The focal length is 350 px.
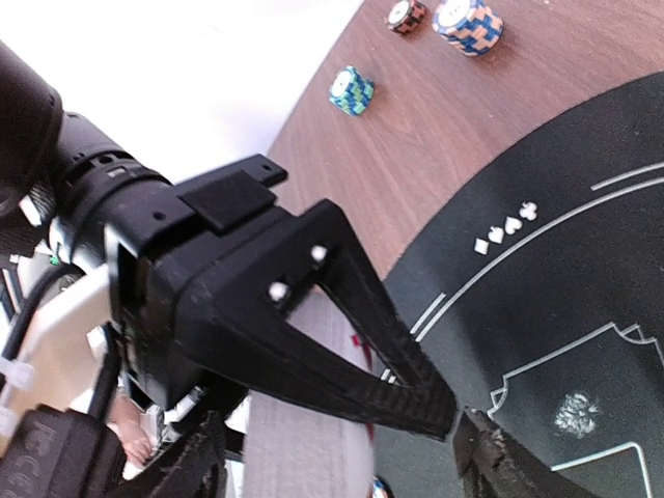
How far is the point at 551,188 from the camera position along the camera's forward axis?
147 millimetres

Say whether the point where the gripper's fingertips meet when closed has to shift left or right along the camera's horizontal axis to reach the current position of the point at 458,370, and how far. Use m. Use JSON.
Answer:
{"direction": "right", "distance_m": 0.062}

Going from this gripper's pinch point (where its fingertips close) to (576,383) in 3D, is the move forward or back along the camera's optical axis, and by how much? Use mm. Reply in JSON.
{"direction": "forward", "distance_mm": 25}

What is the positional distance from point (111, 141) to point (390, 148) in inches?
7.90

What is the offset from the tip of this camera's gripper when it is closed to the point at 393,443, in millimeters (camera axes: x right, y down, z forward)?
(33, 68, 101)

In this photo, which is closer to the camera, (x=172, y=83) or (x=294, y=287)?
(x=294, y=287)

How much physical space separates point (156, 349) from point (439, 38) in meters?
0.282

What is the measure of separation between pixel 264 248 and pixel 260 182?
29 mm

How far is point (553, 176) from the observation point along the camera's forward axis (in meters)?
0.147

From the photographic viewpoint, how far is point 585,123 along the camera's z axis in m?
0.134

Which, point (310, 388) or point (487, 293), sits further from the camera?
point (487, 293)

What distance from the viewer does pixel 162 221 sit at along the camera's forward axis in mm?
74

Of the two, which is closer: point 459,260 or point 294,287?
point 294,287

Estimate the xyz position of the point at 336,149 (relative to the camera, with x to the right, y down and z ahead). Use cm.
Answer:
(-0.1, -9.5, 34.1)

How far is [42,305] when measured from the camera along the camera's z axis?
6.8 cm

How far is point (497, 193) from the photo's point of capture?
0.174 metres

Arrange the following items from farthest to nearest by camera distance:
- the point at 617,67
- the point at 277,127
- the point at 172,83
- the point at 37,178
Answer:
the point at 277,127
the point at 172,83
the point at 617,67
the point at 37,178

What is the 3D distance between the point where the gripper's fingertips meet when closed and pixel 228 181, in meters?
0.080

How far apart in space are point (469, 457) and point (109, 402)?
101 millimetres

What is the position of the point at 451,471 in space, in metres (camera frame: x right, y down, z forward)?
(0.061, 0.120, 0.154)

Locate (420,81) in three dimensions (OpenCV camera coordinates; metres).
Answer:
(0.065, -0.129, 0.251)

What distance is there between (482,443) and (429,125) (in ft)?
0.696

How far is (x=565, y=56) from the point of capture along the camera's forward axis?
0.147 metres

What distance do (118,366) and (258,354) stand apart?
0.056m

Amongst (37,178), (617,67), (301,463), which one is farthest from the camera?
(617,67)

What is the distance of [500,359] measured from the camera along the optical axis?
0.499 ft

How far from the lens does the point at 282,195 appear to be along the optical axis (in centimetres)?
43.2
